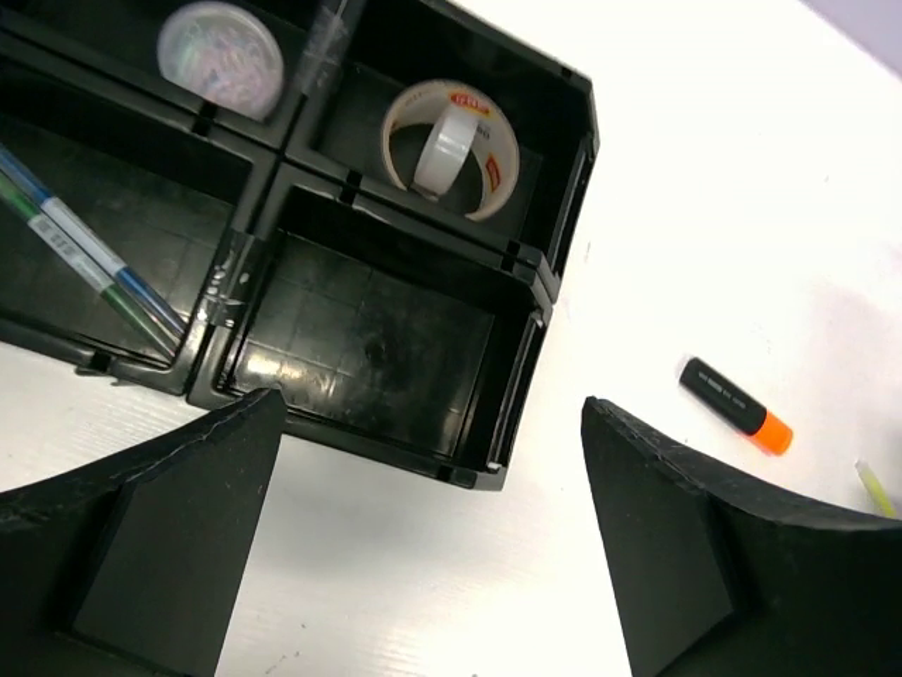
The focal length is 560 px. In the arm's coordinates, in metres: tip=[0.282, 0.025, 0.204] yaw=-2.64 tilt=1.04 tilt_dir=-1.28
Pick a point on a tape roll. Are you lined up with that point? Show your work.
Tape roll: pixel (448, 141)
Where the gripper would land, going straight down: (331, 408)
Offset right in the picture ≈ 0.052 m
Offset up in the picture ≈ 0.152 m
Picture right, in the arm's axes = (cos(yaw), sin(yaw)) = (cos(-2.64), sin(-2.64)) = (-0.877, -0.481)
Picture up, in the arm's axes = (-sin(yaw), cos(yaw)) = (0.481, -0.877)
Move = offset right · picture right + offset up · picture up = 0.052 · (-0.877, -0.481) + 0.152 · (0.481, -0.877) = (0.028, -0.158) m
Goal = tip + move = (0.282, 0.025) + (0.028, -0.158) = (0.310, -0.133) m
Length of the move = √(0.028² + (-0.158)²) = 0.160 m
Lined up (within 0.02 m)? 0.160 ≥ 0.02, so no
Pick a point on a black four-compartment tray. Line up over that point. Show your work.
Black four-compartment tray: pixel (330, 288)
Where the gripper would land, going straight down: (331, 408)
Offset right in the picture ≈ -0.004 m
Offset up in the picture ≈ 0.073 m
Picture right, in the arm's axes = (cos(yaw), sin(yaw)) = (cos(-2.64), sin(-2.64)) = (-0.877, -0.481)
Picture up, in the arm's axes = (-sin(yaw), cos(yaw)) = (0.481, -0.877)
Move = offset right · picture right + offset up · picture up = -0.004 · (-0.877, -0.481) + 0.073 · (0.481, -0.877) = (0.039, -0.062) m
Goal = tip + move = (0.282, 0.025) + (0.039, -0.062) = (0.321, -0.037) m
Length of the move = √(0.039² + (-0.062)²) = 0.073 m
Lined up already (within 0.02 m)? 0.073 ≥ 0.02, so no
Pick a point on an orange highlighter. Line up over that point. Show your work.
Orange highlighter: pixel (737, 408)
Where the gripper would land, going straight down: (331, 408)
Offset right in the picture ≈ 0.298 m
Offset up in the picture ≈ 0.003 m
Picture right, in the arm's axes = (cos(yaw), sin(yaw)) = (cos(-2.64), sin(-2.64)) = (-0.877, -0.481)
Picture up, in the arm's axes = (-sin(yaw), cos(yaw)) = (0.481, -0.877)
Move = offset right · picture right + offset up · picture up = 0.298 · (-0.877, -0.481) + 0.003 · (0.481, -0.877) = (-0.260, -0.146) m
Goal = tip + move = (0.282, 0.025) + (-0.260, -0.146) = (0.022, -0.121) m
Length of the move = √((-0.260)² + (-0.146)²) = 0.298 m
Lined up already (within 0.02 m)? 0.298 ≥ 0.02, so no
